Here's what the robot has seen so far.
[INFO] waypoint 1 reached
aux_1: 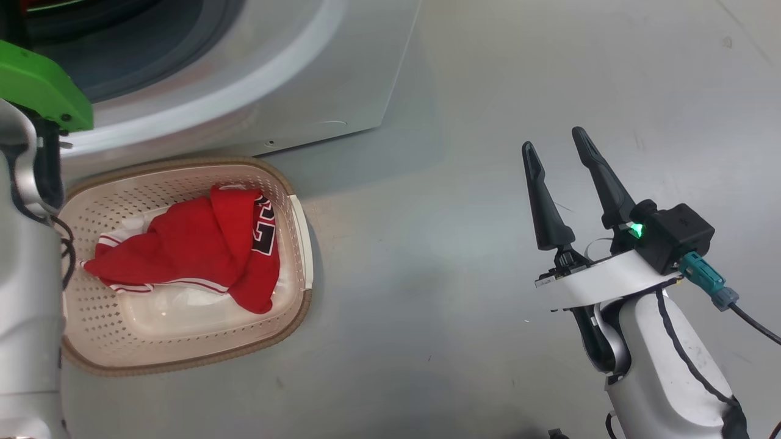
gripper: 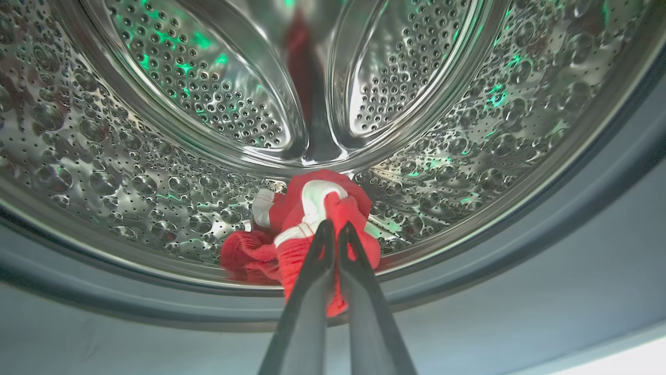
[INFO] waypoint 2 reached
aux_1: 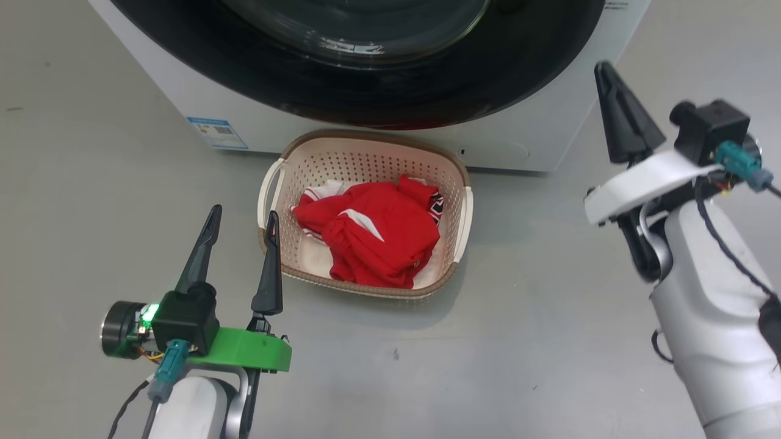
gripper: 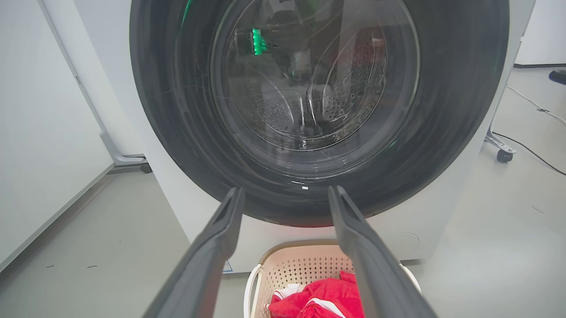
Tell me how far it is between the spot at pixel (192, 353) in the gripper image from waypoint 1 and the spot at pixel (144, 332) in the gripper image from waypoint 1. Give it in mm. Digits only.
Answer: 27
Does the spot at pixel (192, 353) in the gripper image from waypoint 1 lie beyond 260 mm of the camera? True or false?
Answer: False.
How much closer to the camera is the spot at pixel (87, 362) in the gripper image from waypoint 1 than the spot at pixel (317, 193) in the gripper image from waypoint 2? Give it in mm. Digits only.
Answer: 265
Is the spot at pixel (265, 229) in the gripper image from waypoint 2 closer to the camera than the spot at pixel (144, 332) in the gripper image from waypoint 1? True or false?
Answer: False.
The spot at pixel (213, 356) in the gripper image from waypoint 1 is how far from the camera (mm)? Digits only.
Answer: 125
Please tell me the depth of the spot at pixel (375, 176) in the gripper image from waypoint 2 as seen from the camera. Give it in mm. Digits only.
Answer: 357
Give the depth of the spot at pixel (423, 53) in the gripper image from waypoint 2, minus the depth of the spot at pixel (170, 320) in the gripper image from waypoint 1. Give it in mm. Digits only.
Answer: 140
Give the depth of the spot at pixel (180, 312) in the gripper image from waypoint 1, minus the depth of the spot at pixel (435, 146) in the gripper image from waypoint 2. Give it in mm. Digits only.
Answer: -179
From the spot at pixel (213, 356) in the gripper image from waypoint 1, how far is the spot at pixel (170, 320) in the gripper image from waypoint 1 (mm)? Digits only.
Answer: 31
